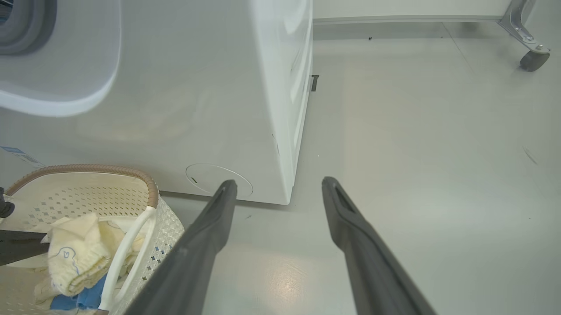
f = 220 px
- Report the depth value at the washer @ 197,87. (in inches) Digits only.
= 7.4
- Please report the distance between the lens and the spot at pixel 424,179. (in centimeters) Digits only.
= 39.4
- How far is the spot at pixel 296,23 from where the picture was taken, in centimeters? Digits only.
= 28.5
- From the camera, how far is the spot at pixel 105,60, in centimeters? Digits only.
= 20.3
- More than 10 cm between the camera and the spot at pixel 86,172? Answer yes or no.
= yes
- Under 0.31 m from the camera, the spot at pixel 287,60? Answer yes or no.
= yes
